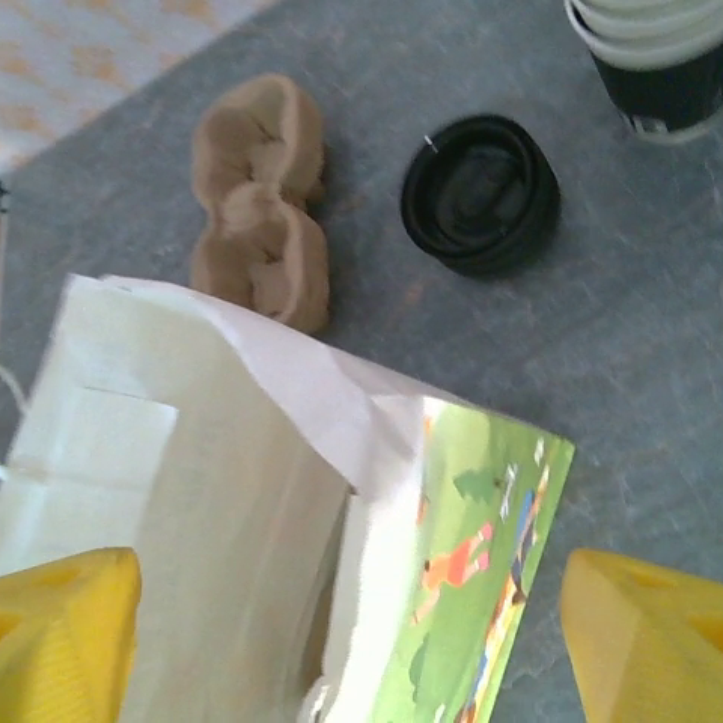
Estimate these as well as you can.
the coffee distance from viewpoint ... 29.9cm
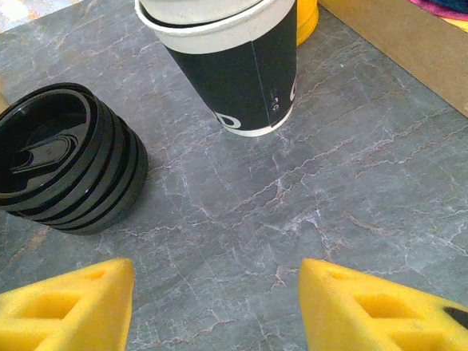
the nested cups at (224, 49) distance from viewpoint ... 15.0cm
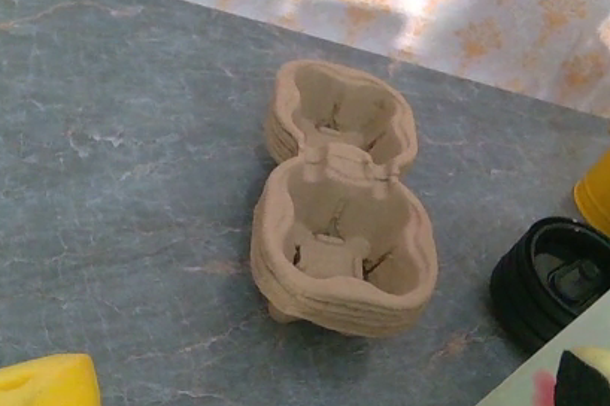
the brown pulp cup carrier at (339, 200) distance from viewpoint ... 37.4cm
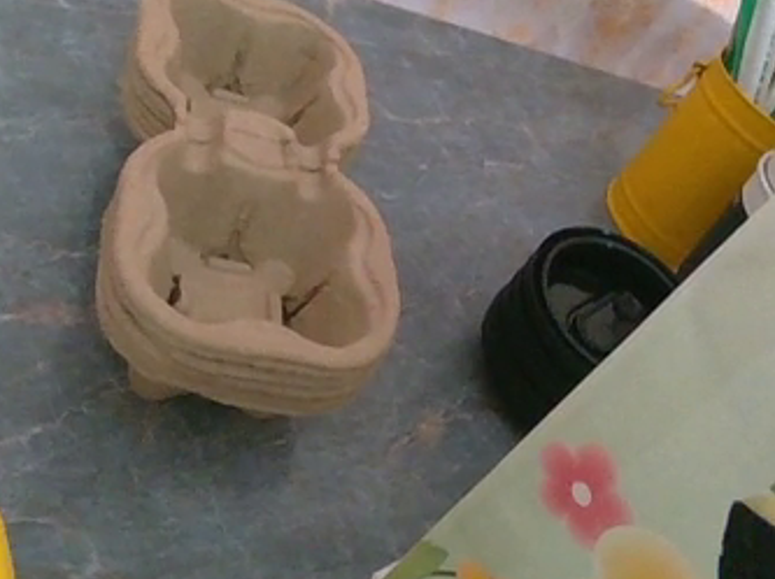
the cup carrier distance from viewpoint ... 37.1cm
